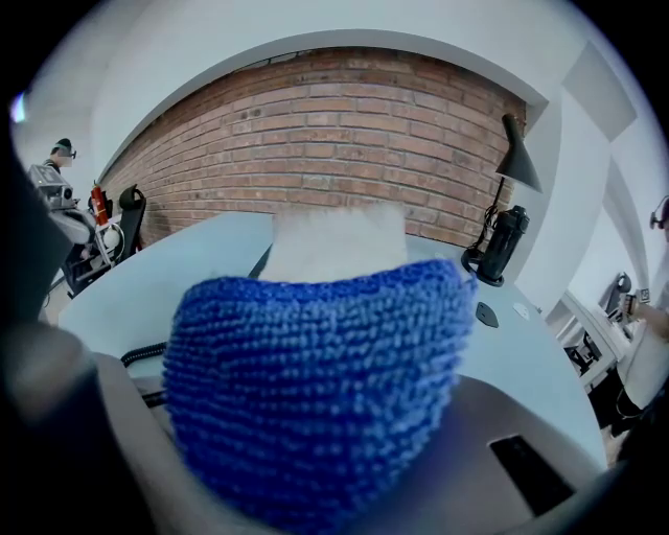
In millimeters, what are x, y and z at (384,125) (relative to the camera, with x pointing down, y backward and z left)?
(-474, -414, -164)

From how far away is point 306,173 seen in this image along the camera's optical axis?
54.9 centimetres

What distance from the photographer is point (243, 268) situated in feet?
0.961

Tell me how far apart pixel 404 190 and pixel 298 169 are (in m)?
0.404

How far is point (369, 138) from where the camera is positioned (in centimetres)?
44.5

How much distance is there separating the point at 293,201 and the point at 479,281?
27.53 inches

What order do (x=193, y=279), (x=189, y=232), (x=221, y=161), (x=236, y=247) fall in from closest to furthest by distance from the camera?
(x=193, y=279), (x=236, y=247), (x=189, y=232), (x=221, y=161)

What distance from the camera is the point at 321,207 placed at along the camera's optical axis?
1.981 ft

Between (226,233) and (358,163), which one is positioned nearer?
(226,233)

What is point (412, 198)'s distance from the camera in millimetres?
514

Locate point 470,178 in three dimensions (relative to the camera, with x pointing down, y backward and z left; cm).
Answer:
(-32.1, -42.2, -49.1)

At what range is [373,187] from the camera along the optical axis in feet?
1.730

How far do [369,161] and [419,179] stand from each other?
188 millimetres

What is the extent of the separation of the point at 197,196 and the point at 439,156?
1189mm

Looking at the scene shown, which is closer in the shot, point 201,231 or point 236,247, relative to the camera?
point 236,247

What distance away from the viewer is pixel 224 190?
0.645 metres

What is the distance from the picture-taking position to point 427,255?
0.428 m
